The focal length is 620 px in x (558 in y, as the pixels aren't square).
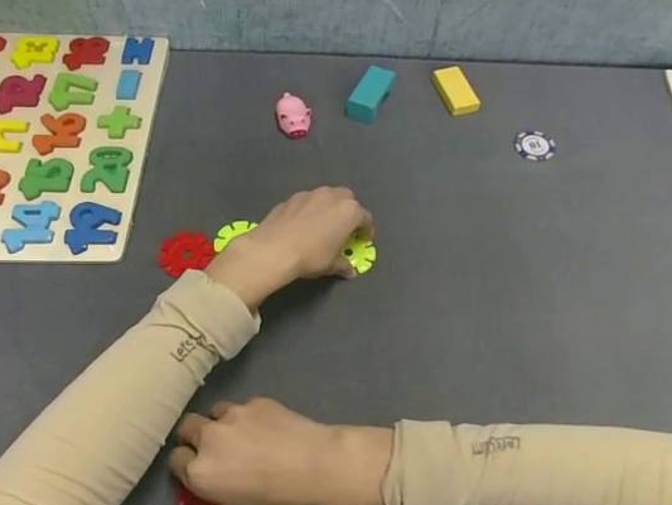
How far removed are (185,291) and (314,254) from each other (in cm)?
9.8

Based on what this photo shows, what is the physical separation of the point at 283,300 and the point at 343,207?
4.46 inches

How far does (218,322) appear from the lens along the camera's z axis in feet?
1.318

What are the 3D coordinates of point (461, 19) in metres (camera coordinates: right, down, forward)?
(0.133, -0.274, 0.633)

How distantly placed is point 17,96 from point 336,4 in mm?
338

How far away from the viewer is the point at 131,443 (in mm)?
376

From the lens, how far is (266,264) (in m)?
0.425

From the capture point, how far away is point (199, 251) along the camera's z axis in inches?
21.58

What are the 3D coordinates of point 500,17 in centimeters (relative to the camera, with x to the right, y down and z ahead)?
(17.4, -27.6, 63.1)

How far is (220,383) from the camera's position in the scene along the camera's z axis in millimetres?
514

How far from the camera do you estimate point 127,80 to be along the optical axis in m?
0.623

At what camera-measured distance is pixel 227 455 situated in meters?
0.397

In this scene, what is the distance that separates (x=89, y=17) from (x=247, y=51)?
0.556 feet

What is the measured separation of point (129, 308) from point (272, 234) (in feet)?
0.566

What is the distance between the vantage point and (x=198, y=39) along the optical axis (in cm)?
65.5

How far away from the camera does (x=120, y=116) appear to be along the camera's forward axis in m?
0.604

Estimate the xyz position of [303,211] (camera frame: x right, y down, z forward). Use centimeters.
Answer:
(-2.5, -3.5, 47.1)

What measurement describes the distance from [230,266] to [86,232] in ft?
0.647
